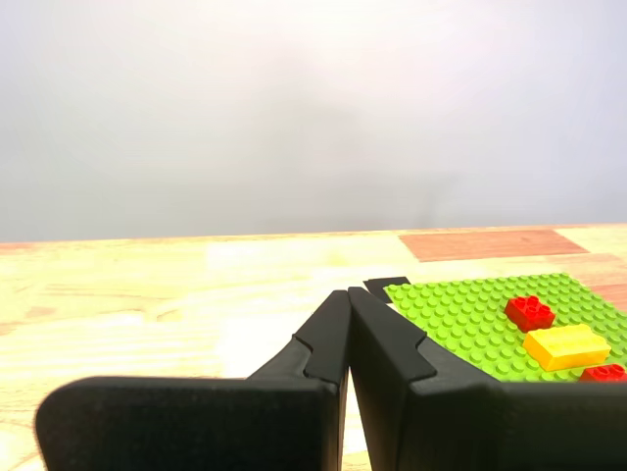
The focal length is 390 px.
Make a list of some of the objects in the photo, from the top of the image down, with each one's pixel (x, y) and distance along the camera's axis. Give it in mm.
- red toy brick: [528, 313]; 380 mm
- green building baseplate: [467, 318]; 394 mm
- yellow toy brick: [572, 345]; 339 mm
- red toy brick: [612, 372]; 312 mm

